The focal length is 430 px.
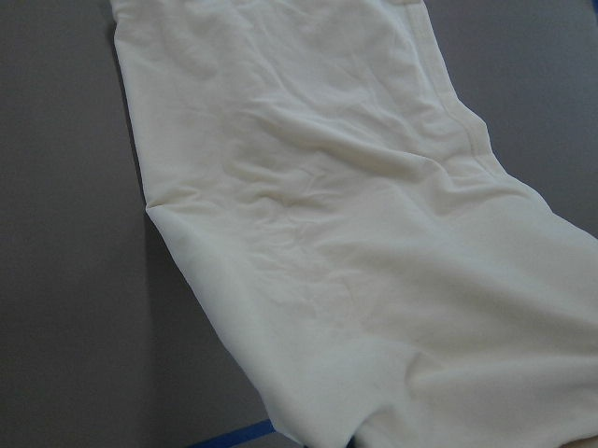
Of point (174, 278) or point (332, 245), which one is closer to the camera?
point (174, 278)

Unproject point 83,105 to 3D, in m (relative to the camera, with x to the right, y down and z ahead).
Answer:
(-0.154, -0.086, 0.310)

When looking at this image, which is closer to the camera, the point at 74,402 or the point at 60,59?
the point at 74,402

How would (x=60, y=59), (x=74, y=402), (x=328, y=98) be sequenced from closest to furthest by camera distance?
(x=74, y=402), (x=60, y=59), (x=328, y=98)

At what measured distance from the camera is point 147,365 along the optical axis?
299 millimetres

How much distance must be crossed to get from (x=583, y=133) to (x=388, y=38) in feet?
0.791

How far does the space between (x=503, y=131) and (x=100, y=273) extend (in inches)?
14.95

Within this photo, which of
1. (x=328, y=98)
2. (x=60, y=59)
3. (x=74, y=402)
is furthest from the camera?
(x=328, y=98)

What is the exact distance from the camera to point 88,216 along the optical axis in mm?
301

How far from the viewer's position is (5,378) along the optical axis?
10.85 inches

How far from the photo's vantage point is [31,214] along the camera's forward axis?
291mm

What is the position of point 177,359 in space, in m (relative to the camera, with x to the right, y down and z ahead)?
(-0.086, 0.094, 0.305)

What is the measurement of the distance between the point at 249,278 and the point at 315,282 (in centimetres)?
5.2

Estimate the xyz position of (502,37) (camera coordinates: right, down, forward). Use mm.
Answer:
(206, -192, 441)

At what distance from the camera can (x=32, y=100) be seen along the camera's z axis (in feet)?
0.984

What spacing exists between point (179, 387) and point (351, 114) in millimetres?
250

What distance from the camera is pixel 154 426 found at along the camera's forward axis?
0.295m

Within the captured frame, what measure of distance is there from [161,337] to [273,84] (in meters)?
0.209

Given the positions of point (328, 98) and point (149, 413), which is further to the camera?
point (328, 98)

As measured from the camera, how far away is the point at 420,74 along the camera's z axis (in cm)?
39.8

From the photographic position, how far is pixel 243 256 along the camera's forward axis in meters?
0.314

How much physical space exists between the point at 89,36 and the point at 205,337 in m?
0.236

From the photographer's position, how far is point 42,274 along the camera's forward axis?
288 mm
